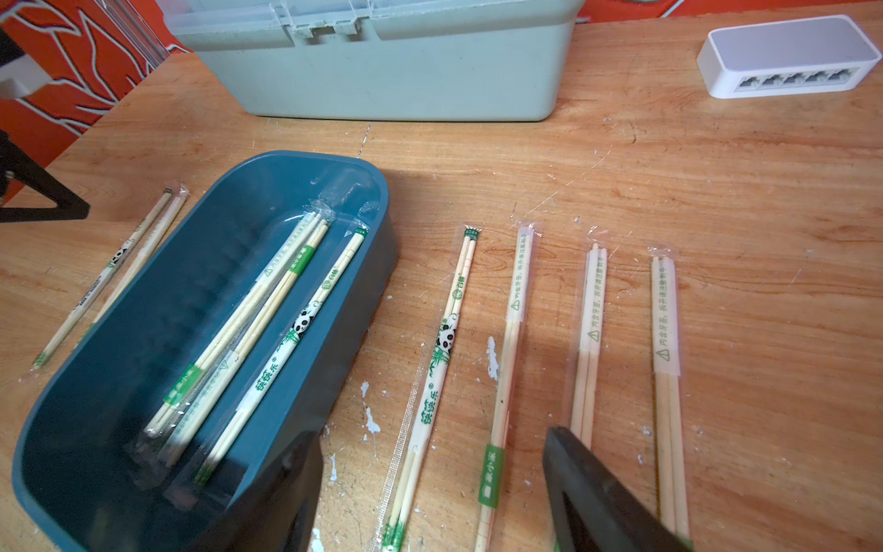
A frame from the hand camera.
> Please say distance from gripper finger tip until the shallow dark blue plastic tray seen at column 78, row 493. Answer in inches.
8.8 in
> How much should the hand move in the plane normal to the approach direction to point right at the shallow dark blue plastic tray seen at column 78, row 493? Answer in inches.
left 7.9 in, down 3.7 in
